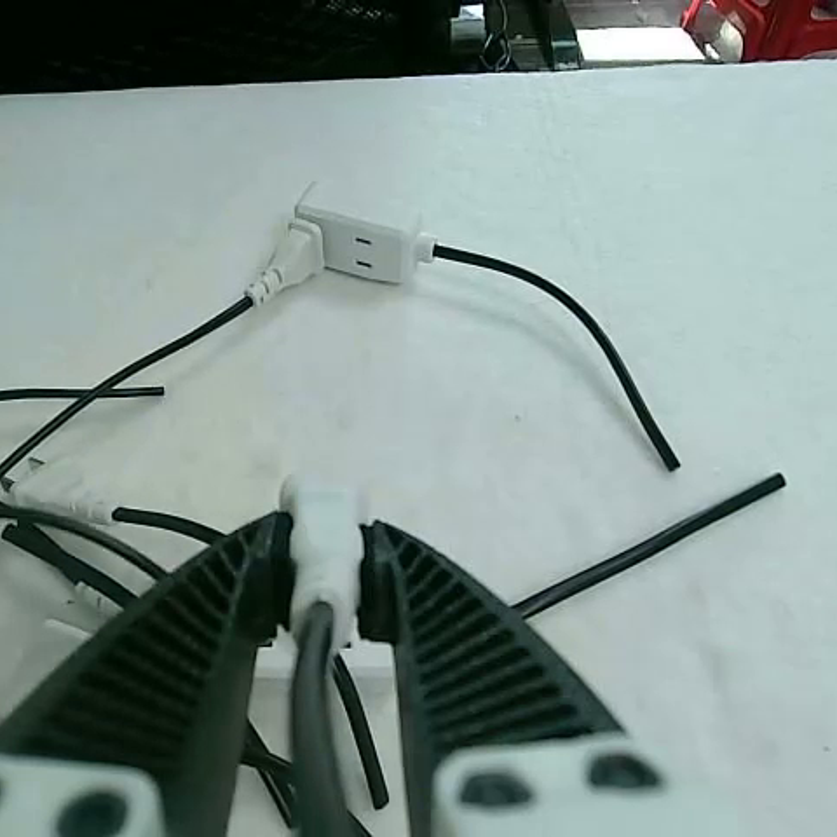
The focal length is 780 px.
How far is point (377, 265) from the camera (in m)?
0.299
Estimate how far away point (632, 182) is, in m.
0.344
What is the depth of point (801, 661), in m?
0.227
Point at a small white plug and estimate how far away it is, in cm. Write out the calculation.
Position in the image: (299, 257)
Endpoints: (273, 297), (317, 228)
Span in the image = √((317 − 273)² + (297 − 228)²) = 82 px
Physical span ≈ 3.0 cm
Distance = focal length × physical span ÷ span in the image = 780 × 3.0 ÷ 82 = 28.5 cm
